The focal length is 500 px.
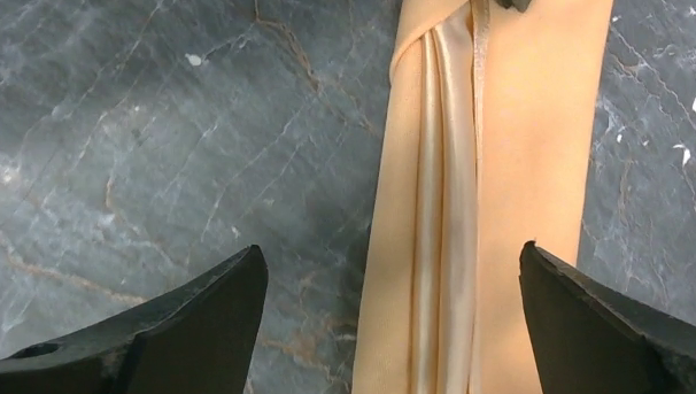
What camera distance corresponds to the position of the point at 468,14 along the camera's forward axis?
0.179 meters

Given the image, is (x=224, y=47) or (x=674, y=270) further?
(x=674, y=270)

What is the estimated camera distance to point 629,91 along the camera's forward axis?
0.215 meters

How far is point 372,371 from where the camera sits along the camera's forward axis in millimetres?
171

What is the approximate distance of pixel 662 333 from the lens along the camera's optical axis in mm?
77

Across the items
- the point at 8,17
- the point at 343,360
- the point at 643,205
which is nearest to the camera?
the point at 8,17

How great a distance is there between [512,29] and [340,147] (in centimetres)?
8.1

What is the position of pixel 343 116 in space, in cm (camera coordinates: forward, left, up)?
(18.3, 0.1, 2.9)

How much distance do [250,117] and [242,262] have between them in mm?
63

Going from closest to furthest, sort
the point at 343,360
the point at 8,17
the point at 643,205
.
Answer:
the point at 8,17
the point at 343,360
the point at 643,205

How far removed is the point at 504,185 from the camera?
188mm

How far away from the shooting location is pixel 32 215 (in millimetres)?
160

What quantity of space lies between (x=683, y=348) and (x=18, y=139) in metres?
0.178

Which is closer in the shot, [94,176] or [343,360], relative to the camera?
[94,176]

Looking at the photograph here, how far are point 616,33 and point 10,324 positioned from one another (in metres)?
0.254

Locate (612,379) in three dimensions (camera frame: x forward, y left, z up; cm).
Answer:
(8.1, -4.6, -3.1)

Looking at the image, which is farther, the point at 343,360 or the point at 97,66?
the point at 343,360

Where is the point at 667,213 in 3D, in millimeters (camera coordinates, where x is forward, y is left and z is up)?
(222, -153, -8)

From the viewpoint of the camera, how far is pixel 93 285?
16.4cm

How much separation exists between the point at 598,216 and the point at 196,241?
0.550 feet

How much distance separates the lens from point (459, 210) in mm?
166

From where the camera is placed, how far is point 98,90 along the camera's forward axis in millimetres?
164

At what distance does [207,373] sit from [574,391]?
3.01 inches
